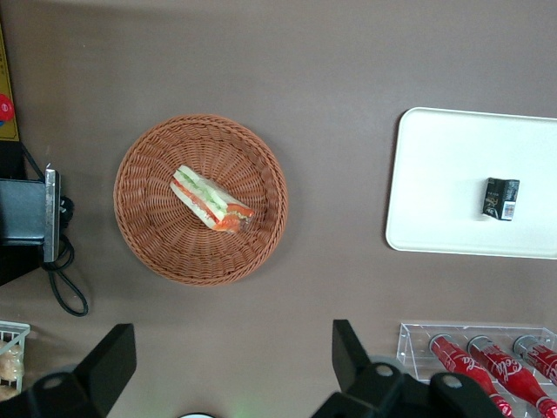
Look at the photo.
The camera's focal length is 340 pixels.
[request] closer one? the spot at pixel (466, 386) / the spot at pixel (486, 171)
[reply] spot at pixel (466, 386)
[request] Where along the depth axis is the spot at pixel (519, 351), counting from the camera? Measure in mm. Just the number.
[reply] 670
[request] Which is closer to where the photo was taken from, the spot at pixel (289, 192) or the spot at pixel (469, 401)?
[reply] spot at pixel (469, 401)
[request] Please determine how far apart the spot at pixel (469, 401) and the spot at pixel (432, 259) are. Measure in mm. Just the number.
[reply] 617
[request] How far off is the spot at pixel (157, 215) from whoever took this picture? Measure in mm. Just the number.
[reply] 615
